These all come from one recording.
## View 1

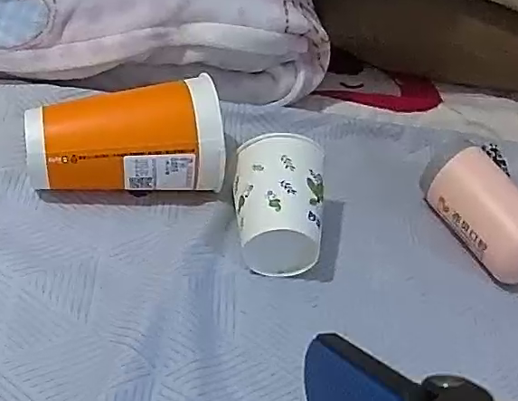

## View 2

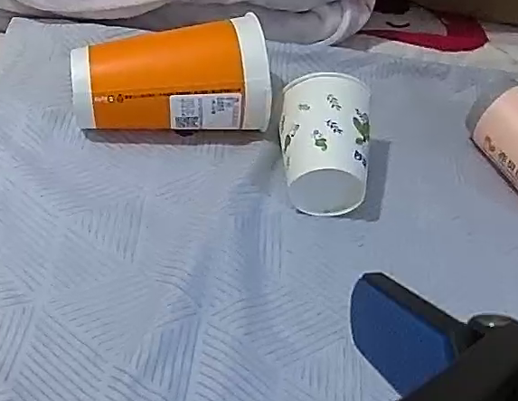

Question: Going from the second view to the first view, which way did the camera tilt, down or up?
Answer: Up

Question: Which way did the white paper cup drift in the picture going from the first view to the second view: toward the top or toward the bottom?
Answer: Toward the top

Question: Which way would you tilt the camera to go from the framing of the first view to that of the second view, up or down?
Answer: Down

